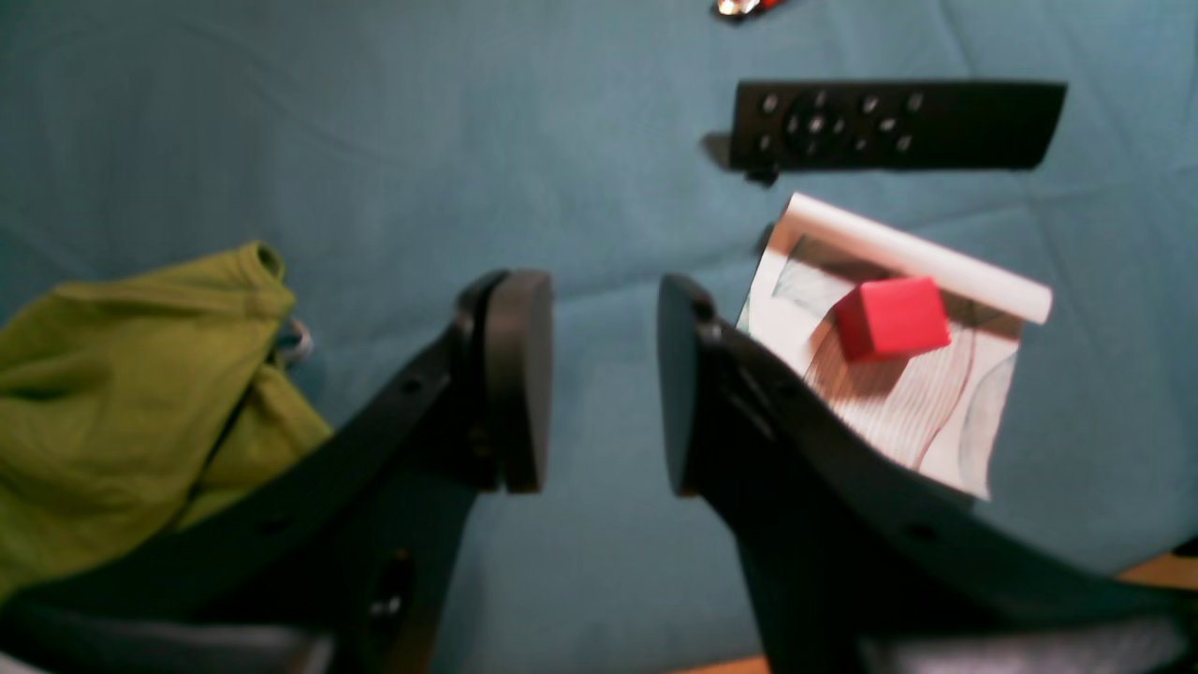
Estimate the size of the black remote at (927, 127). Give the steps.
True span ≈ 15.4 cm
Edges: (734, 127), (1055, 127)
Span in pixels = 1055 − 734 = 321 px
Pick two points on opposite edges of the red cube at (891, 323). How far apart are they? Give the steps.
True span ≈ 3.3 cm
Edges: (883, 280), (898, 358)
Span in pixels = √((898 − 883)² + (358 − 280)²) = 79 px
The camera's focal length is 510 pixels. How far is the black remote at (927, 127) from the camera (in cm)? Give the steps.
Depth = focal length × true span / span in pixels = 510 × 15.4 / 321 = 24.5 cm
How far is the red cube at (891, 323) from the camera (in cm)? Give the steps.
Depth = focal length × true span / span in pixels = 510 × 3.3 / 79 = 21.3 cm
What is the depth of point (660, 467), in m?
0.226
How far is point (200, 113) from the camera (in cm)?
27.8
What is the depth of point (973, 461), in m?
0.224
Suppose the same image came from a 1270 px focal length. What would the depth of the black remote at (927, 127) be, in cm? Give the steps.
Depth = focal length × true span / span in pixels = 1270 × 15.4 / 321 = 60.9 cm
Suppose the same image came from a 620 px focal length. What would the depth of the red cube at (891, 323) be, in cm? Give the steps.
Depth = focal length × true span / span in pixels = 620 × 3.3 / 79 = 25.9 cm
